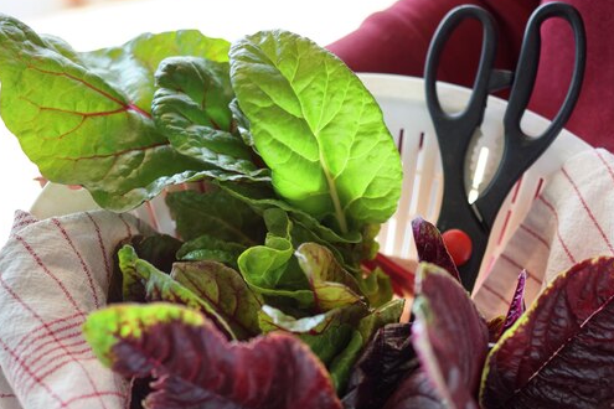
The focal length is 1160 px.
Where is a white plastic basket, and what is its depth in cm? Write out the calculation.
Position in the image: (413, 164)
Edges: (31, 208), (582, 149)
Size in pixels = sqrt((582 - 31)^2 + (208 - 149)^2) = 554 px
Real size: about 28.3 cm
Distance = focal length * real size / size in pixels = 1160 * 28.3 / 554 = 59.3 cm
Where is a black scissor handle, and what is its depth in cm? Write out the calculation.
Position in the image: (459, 122)
Edges: (464, 5), (474, 246)
Size in pixels = sqrt((474 - 464)^2 + (246 - 5)^2) = 241 px
Real size: about 11.5 cm
Distance = focal length * real size / size in pixels = 1160 * 11.5 / 241 = 55.4 cm
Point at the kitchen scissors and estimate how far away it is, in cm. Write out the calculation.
Position in the image: (511, 122)
Edges: (464, 285), (538, 8)
Size in pixels = sqrt((538 - 464)^2 + (285 - 8)^2) = 287 px
Real size: about 13.6 cm
Distance = focal length * real size / size in pixels = 1160 * 13.6 / 287 = 55.0 cm
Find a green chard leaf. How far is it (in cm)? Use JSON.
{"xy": [91, 108], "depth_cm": 49.4}
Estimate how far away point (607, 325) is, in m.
0.440
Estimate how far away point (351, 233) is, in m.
0.518
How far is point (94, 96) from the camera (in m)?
0.495
